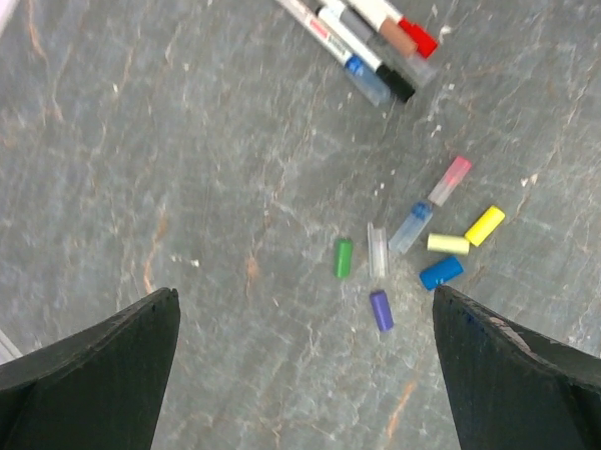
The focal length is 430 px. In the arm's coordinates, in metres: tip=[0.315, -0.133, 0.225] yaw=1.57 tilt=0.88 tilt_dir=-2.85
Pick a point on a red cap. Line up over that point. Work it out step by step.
Red cap: at (420, 35)
Going straight down, the gripper lands at: (391, 251)
Error right in the image ≈ 0.022 m
Error up in the image ≈ 0.160 m
Image right, in the arm's axes = (cos(yaw), sin(yaw)) = (cos(1.57), sin(1.57)) = (0.001, 1.000)
Image up, in the arm's axes = (-sin(yaw), cos(yaw)) = (-1.000, 0.001)
Move = error right * image right + error up * image up = 0.022 * (0.001, 1.000) + 0.160 * (-1.000, 0.001) = (-0.160, 0.022) m
New position = tip + move = (0.315, -0.133) + (-0.160, 0.022) = (0.155, -0.111) m
Distance to move = sqrt((-0.160)^2 + 0.022^2) = 0.162 m
Lined up before the move (within 0.02 m)? 0.162 >= 0.02, so no
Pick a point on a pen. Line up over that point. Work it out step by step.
Pen: at (370, 84)
Going straight down, the gripper lands at: (391, 251)
Error right in the image ≈ -0.016 m
Error up in the image ≈ 0.130 m
Image right, in the arm's axes = (cos(yaw), sin(yaw)) = (cos(1.57), sin(1.57)) = (0.001, 1.000)
Image up, in the arm's axes = (-sin(yaw), cos(yaw)) = (-1.000, 0.001)
Move = error right * image right + error up * image up = -0.016 * (0.001, 1.000) + 0.130 * (-1.000, 0.001) = (-0.130, -0.016) m
New position = tip + move = (0.315, -0.133) + (-0.130, -0.016) = (0.185, -0.149) m
Distance to move = sqrt((-0.130)^2 + (-0.016)^2) = 0.131 m
Lined up before the move (within 0.02 m)? 0.131 >= 0.02, so no
